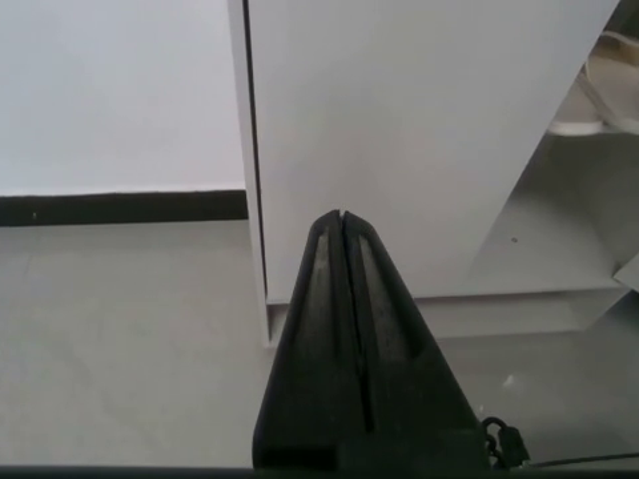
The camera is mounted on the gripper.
How distant is point (505,272) from point (385,176)?
[A] 52.5 cm [B] 27.6 cm [C] 14.5 cm
B
How distant is point (418,69) from point (92,401)?
[A] 54.0 cm [B] 32.4 cm
A
How distant is point (489,77) from point (156,91)?
[A] 27.2 cm [B] 41.4 cm
B
farther from camera: point (505,272) than point (418,69)?
[A] No [B] Yes
B
Camera-to-point (156,91) range?
[A] 54.7 cm [B] 99.6 cm
A
Find the distance between point (92,401) and the camera.
[A] 54.1 cm [B] 25.1 cm
A
